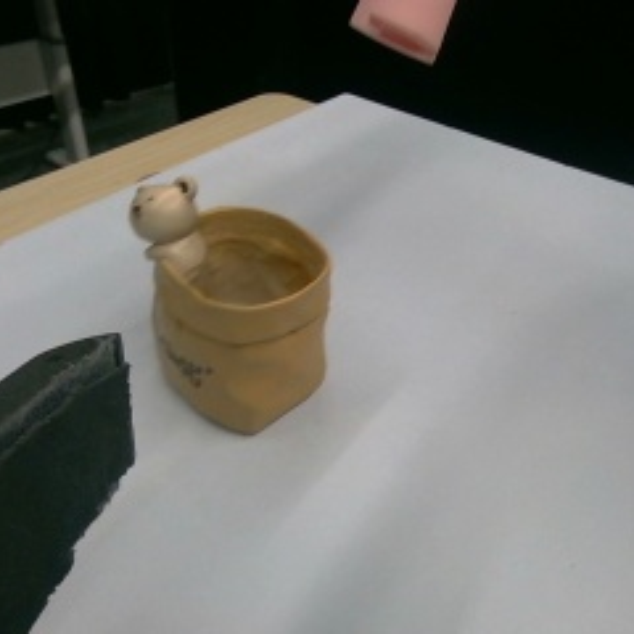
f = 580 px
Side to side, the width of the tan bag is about 0.074 m.
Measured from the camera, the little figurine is 0.226 m away.
